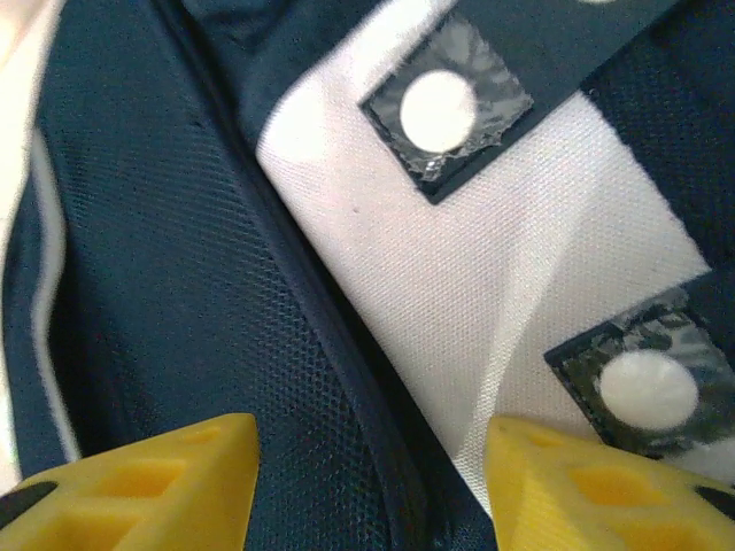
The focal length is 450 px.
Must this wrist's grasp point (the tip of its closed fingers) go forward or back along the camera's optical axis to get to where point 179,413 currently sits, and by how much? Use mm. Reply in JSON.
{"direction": "forward", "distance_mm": 47}

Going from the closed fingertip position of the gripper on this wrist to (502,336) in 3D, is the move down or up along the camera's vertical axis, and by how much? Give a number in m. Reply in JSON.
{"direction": "up", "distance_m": 0.022}

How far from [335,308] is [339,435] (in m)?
0.030

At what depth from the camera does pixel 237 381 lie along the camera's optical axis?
0.123 metres

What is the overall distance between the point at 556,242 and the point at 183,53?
0.113 meters

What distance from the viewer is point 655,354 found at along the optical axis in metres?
0.075

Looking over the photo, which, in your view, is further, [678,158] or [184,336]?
[184,336]

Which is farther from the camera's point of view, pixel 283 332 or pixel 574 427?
pixel 283 332

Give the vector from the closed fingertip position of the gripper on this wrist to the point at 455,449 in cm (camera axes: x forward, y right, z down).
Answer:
(0.3, 1.8, 0.4)

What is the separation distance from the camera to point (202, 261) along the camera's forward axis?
0.129 metres

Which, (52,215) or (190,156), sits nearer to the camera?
(190,156)

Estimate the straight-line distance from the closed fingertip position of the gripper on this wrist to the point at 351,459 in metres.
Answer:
0.011

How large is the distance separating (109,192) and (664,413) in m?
0.171

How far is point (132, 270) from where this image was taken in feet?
0.489

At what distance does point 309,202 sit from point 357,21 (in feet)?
0.134

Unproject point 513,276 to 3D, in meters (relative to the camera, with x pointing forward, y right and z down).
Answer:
(0.085, 0.029, 0.000)

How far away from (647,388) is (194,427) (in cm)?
8.0

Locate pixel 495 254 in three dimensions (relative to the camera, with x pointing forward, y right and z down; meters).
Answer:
(0.087, 0.025, -0.004)

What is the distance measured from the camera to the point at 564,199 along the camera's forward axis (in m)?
0.080

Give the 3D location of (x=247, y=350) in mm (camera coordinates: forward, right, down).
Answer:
(119, -31, 20)

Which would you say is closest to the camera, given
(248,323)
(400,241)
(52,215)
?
(400,241)

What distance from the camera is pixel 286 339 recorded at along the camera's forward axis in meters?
0.112

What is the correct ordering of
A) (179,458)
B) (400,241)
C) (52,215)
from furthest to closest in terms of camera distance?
(52,215) → (400,241) → (179,458)

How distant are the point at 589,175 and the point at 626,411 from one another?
1.64 inches

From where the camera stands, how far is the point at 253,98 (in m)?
0.113

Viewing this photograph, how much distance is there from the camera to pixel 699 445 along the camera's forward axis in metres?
0.073

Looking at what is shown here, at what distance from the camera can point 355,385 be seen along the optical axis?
101 millimetres
